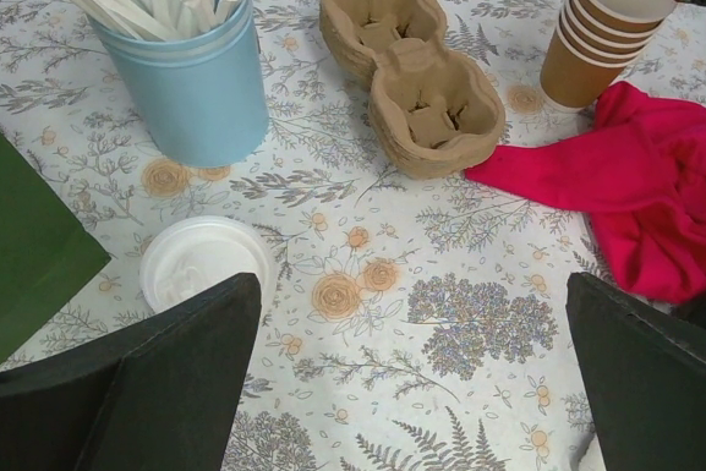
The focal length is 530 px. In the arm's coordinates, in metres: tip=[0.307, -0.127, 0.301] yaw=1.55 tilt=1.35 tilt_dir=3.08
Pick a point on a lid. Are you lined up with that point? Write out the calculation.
Lid: pixel (206, 248)
Where the gripper would land, going straight down: (352, 403)
Gap right in the picture ≈ -0.121 m
Gap up in the picture ≈ 0.106 m
Picture right, in the arm's axes = (cos(yaw), sin(yaw)) = (cos(1.55), sin(1.55)) = (0.021, 1.000)
Picture up, in the arm's axes = (-sin(yaw), cos(yaw)) = (-1.000, 0.021)
Move = gap right × picture right + gap up × picture up = -0.121 × (0.021, 1.000) + 0.106 × (-1.000, 0.021) = (-0.109, -0.119) m
Target = tip + move = (0.307, -0.127) + (-0.109, -0.119) = (0.198, -0.246) m
Distance to move = √((-0.109)² + (-0.119)²) = 0.161 m
Lined up (within 0.02 m)? 0.161 ≥ 0.02, so no
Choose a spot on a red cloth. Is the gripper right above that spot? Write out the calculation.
Red cloth: pixel (660, 169)
Where the gripper would land, going straight down: (352, 403)
Gap right in the picture ≈ 0.270 m
Gap up in the picture ≈ 0.207 m
Picture right, in the arm's axes = (cos(yaw), sin(yaw)) = (cos(1.55), sin(1.55)) = (0.021, 1.000)
Picture up, in the arm's axes = (-sin(yaw), cos(yaw)) = (-1.000, 0.021)
Move = gap right × picture right + gap up × picture up = 0.270 × (0.021, 1.000) + 0.207 × (-1.000, 0.021) = (-0.201, 0.274) m
Target = tip + move = (0.307, -0.127) + (-0.201, 0.274) = (0.106, 0.147) m
Distance to move = √((-0.201)² + 0.274²) = 0.340 m
Lined up (within 0.02 m)? 0.340 ≥ 0.02, so no
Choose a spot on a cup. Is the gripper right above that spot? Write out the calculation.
Cup: pixel (628, 0)
Where the gripper would land, going straight down: (352, 403)
Gap right in the picture ≈ 0.218 m
Gap up in the picture ≈ 0.335 m
Picture right, in the arm's axes = (cos(yaw), sin(yaw)) = (cos(1.55), sin(1.55)) = (0.021, 1.000)
Picture up, in the arm's axes = (-sin(yaw), cos(yaw)) = (-1.000, 0.021)
Move = gap right × picture right + gap up × picture up = 0.218 × (0.021, 1.000) + 0.335 × (-1.000, 0.021) = (-0.330, 0.225) m
Target = tip + move = (0.307, -0.127) + (-0.330, 0.225) = (-0.023, 0.098) m
Distance to move = √((-0.330)² + 0.225²) = 0.399 m
Lined up (within 0.02 m)? 0.399 ≥ 0.02, so no
